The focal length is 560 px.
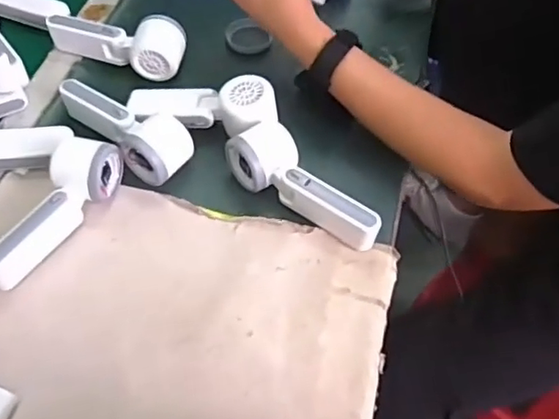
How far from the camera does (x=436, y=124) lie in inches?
21.48

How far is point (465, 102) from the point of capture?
758 mm

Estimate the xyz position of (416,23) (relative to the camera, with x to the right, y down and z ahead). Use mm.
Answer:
(187, -255, 774)

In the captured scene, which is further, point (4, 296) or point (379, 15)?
point (379, 15)

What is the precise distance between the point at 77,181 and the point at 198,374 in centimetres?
21.7

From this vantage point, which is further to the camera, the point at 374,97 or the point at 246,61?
the point at 246,61

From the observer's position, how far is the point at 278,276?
0.522 meters

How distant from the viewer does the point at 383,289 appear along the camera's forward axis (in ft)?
1.712

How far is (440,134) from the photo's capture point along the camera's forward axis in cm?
54.5

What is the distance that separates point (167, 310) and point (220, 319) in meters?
0.049

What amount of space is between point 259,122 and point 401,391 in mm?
394

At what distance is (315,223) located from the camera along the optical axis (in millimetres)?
549

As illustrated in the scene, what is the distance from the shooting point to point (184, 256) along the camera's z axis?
0.532 m

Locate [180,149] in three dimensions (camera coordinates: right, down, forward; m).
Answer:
(-0.102, -0.062, 0.572)

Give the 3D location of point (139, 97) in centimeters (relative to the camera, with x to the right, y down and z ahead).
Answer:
(-15.5, -12.5, 61.4)

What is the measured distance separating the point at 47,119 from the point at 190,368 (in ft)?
1.071

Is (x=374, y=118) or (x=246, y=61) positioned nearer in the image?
(x=374, y=118)

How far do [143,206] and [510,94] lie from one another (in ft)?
1.586

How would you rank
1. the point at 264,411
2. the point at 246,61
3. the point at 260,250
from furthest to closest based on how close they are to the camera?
the point at 246,61
the point at 260,250
the point at 264,411

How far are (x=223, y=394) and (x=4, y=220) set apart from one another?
29.3 cm

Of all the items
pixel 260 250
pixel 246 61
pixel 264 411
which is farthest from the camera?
pixel 246 61

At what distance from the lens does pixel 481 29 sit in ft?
2.302

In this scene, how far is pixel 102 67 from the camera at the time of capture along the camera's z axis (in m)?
0.677
